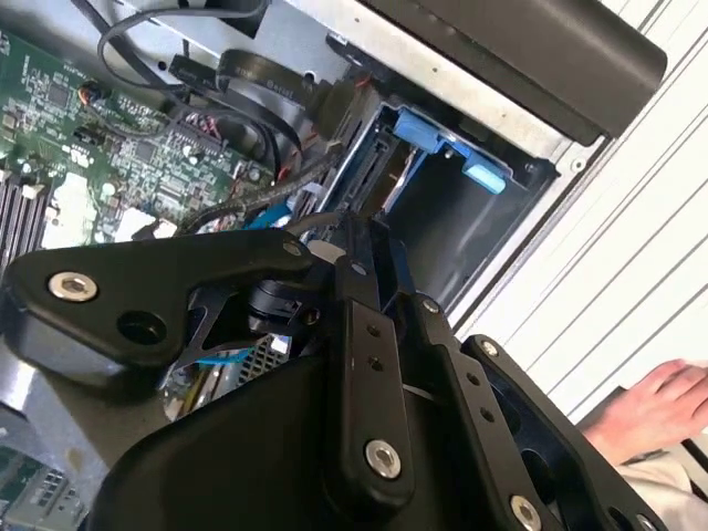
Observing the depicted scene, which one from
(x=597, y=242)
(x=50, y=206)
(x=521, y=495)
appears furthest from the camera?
(x=597, y=242)

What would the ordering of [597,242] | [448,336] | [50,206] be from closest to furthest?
[448,336] → [50,206] → [597,242]

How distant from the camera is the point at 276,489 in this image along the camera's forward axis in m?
0.061

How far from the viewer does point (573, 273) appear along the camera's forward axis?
35.8 cm

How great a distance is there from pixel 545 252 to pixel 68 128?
1.183ft

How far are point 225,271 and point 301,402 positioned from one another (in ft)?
0.106

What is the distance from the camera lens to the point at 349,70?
20.0cm

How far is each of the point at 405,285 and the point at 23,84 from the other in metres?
0.300

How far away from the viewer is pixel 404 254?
5.79 inches

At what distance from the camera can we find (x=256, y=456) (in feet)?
0.211

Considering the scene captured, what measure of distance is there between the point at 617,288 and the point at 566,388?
11.4cm

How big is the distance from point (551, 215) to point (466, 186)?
73mm

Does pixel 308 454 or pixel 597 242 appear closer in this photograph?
pixel 308 454

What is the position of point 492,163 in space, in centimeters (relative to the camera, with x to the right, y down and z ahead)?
(5.4, -3.9, 16.9)

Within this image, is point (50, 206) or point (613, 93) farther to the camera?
point (50, 206)

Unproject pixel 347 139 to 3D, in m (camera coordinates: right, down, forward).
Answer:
(-0.002, -0.054, 0.192)

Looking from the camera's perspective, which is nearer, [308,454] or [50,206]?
[308,454]

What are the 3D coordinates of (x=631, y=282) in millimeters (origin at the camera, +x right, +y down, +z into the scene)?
(232, 16, 362)

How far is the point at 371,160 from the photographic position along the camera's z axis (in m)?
0.172

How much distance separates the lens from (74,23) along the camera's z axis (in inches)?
10.82

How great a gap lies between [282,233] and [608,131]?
0.376ft

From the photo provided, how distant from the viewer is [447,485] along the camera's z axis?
0.074 metres

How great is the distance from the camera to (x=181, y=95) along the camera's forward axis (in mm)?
283
